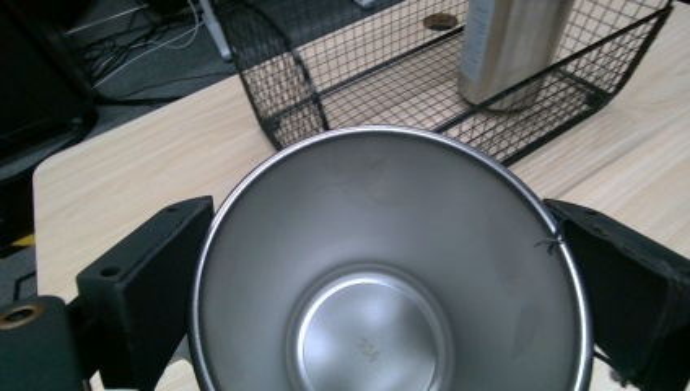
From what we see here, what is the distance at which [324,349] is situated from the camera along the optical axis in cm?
10.5

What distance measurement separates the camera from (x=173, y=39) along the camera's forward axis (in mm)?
1794

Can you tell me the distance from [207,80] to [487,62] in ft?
4.848

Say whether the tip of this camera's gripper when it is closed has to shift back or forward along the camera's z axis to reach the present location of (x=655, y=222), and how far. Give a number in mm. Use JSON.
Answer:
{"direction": "forward", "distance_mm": 172}

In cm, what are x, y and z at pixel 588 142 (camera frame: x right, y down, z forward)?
(23.7, -5.2, 34.2)

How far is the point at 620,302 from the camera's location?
0.068m

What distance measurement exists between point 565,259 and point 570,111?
1.173 ft

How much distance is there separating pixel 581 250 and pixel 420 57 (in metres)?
0.421

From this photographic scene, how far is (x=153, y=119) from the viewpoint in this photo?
43.9 cm

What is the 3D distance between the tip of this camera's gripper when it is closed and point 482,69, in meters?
0.285

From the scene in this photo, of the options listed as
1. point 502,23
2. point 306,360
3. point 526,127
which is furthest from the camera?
point 526,127

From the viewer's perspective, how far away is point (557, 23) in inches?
11.62

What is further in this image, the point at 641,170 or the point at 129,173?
the point at 129,173

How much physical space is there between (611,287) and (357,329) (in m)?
0.066

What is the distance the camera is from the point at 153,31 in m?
1.867

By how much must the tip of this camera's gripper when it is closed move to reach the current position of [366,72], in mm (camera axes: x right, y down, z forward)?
(17, -161, 325)

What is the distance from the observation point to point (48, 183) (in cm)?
39.4

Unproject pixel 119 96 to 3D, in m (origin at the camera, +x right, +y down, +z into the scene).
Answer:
(-0.997, -0.437, 1.549)

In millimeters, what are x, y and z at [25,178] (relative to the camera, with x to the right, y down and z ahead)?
(-1165, -63, 1276)

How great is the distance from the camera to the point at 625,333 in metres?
0.067

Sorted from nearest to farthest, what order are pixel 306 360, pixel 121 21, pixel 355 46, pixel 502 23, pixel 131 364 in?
1. pixel 131 364
2. pixel 306 360
3. pixel 502 23
4. pixel 355 46
5. pixel 121 21

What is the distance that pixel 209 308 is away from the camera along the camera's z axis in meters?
0.080

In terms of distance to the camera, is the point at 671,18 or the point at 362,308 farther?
the point at 671,18

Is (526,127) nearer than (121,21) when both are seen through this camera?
Yes

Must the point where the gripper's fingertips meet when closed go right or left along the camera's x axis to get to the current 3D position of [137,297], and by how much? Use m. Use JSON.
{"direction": "left", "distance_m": 0.046}

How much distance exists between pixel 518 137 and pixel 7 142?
1.743 meters

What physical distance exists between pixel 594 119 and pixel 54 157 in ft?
1.989
